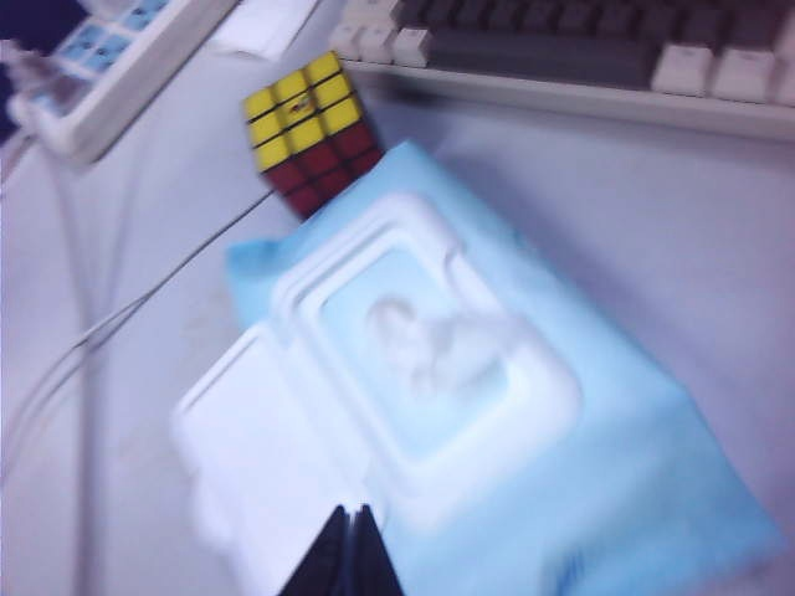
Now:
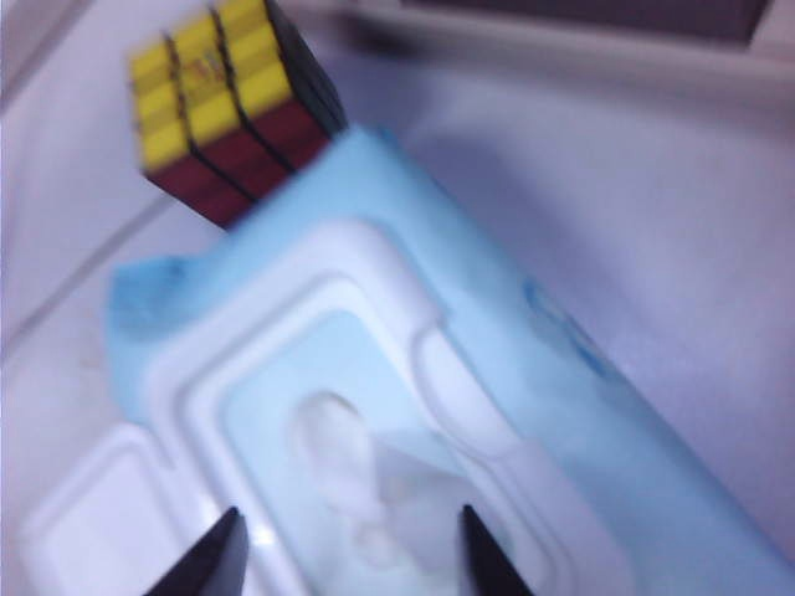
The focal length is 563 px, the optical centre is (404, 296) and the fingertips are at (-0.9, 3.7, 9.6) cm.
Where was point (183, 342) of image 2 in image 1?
[294, 271]
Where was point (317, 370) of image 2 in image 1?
[383, 283]
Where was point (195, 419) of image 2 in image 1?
[305, 316]
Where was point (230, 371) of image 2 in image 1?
[327, 286]
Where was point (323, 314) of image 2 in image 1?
[386, 250]
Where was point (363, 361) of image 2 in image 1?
[412, 276]
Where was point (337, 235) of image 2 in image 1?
[394, 202]
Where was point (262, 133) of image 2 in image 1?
[338, 145]
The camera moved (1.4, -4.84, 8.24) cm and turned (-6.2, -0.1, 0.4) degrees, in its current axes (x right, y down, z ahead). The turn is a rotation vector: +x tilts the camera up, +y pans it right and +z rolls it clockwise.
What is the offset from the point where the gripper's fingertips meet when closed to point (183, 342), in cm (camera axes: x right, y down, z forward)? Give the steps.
Match in image 1: (294, 271)
Lens distortion: small
Corrected for the turn = (294, 271) rotated by (6.2, 0.1, -0.4) degrees = (293, 210)
Shift in y = 210 − 342 = -132 px
Pixels from centre = 210 − 296 = -86 px
Depth = (focal length × move down − pixels from centre × move ahead) ÷ shift = (563 × (-4.84) − (-86) × 8.24) ÷ (-132) = (-2724.92 − (-708.64)) ÷ (-132) = -2016.28 ÷ (-132) = 15.3 cm
Right of the camera = (x − centre x) × depth ÷ focal length = (183 − 404) × 15.3 ÷ 563 = -6.0 cm
Down from the camera = (y − centre y) × depth ÷ focal length = (342 − 296) × 15.3 ÷ 563 = 1.3 cm
Offset = (right, down, depth) − fingertips = (-6.0, 1.3, 15.3) − (-0.9, 3.7, 9.6) = (-5.1, -2.4, 5.7) cm
If I closed now, would that point be between the fingertips? no
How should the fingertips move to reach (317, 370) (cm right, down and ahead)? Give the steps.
Match in image 1: (383, 283)
Lens distortion: small
Corrected for the turn = (383, 283) rotated by (6.2, 0.1, -0.4) degrees = (384, 222)
Shift in y = 222 − 370 = -148 px
Pixels from centre = 222 − 296 = -74 px
Depth = (focal length × move down − pixels from centre × move ahead) ÷ shift = (563 × (-4.84) − (-74) × 8.24) ÷ (-148) = (-2724.92 − (-609.76)) ÷ (-148) = -2115.16 ÷ (-148) = 14.3 cm
Right of the camera = (x − centre x) × depth ÷ focal length = (317 − 404) × 14.3 ÷ 563 = -2.2 cm
Down from the camera = (y − centre y) × depth ÷ focal length = (370 − 296) × 14.3 ÷ 563 = 1.9 cm
Offset = (right, down, depth) − fingertips = (-2.2, 1.9, 14.3) − (-0.9, 3.7, 9.6) = (-1.3, -1.8, 4.7) cm
If I closed now, would that point be between the fingertips? no
